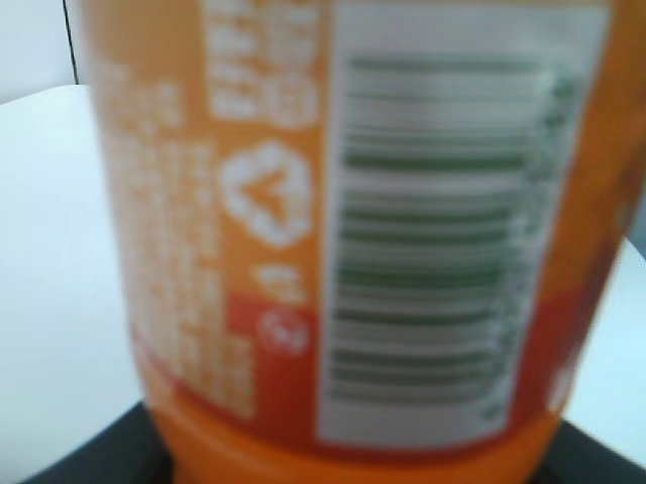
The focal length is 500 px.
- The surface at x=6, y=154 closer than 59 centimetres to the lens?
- Yes
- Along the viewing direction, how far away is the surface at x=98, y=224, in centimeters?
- Around 31.6 centimetres
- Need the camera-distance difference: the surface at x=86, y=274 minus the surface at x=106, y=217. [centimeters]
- Around -5.8 centimetres
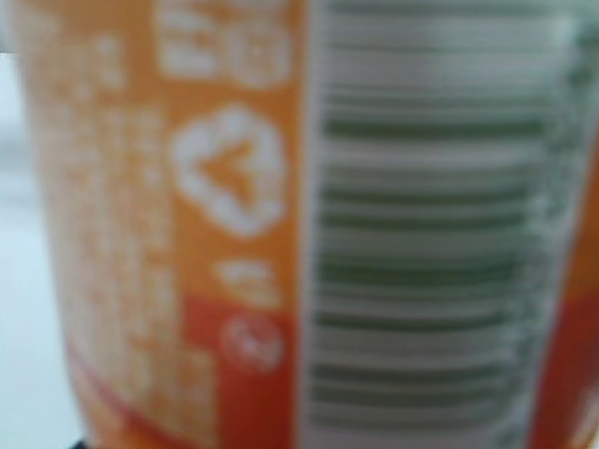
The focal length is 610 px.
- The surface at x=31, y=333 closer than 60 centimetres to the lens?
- Yes
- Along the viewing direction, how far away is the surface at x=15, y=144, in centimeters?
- Around 41.1 centimetres
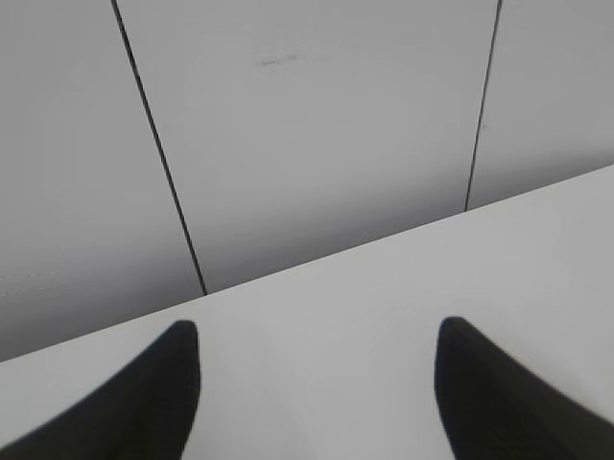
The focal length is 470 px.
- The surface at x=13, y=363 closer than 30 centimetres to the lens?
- No
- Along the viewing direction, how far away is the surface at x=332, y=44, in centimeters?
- Around 50.0 centimetres
